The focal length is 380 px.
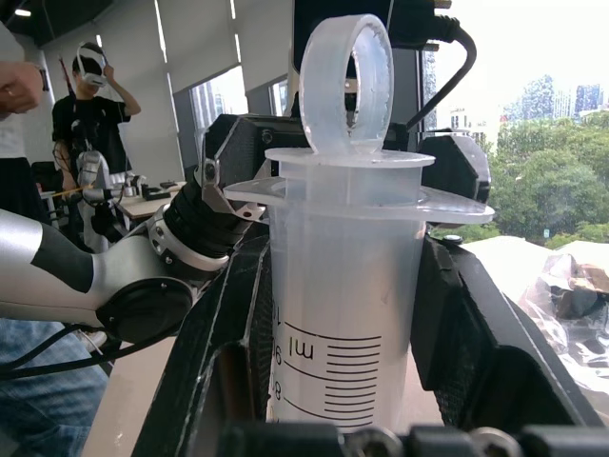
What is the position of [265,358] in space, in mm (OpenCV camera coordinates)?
(-7, 28, 79)

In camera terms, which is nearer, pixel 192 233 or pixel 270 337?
pixel 270 337

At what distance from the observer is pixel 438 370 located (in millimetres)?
76

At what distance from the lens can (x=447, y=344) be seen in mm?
73

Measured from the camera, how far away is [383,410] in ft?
0.290

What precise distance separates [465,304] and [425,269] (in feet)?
0.047

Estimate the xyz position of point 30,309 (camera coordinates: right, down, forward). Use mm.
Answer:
(-176, 54, 244)

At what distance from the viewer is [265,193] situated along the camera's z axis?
0.080 metres

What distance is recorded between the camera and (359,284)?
75mm

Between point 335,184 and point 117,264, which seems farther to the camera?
point 117,264

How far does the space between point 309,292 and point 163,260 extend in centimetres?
21.3

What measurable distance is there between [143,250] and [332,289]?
222mm

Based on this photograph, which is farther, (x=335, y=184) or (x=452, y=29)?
(x=452, y=29)

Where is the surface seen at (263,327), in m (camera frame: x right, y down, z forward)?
(-0.007, 0.020, 0.077)

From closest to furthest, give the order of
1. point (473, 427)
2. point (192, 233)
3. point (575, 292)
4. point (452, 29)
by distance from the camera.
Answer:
1. point (473, 427)
2. point (452, 29)
3. point (192, 233)
4. point (575, 292)

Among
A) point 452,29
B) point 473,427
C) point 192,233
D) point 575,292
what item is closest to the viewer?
point 473,427

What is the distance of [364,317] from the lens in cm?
7.7

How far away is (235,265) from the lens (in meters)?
0.083

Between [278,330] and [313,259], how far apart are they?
0.022m

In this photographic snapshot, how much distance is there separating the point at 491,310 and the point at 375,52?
5.2 cm

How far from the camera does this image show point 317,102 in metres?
0.069

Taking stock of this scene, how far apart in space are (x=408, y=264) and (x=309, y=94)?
39mm

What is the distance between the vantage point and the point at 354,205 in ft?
0.231
